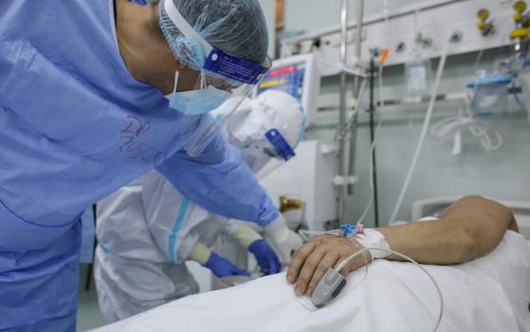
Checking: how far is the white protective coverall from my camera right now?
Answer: 1.39 m
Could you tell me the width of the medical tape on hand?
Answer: 0.05 m
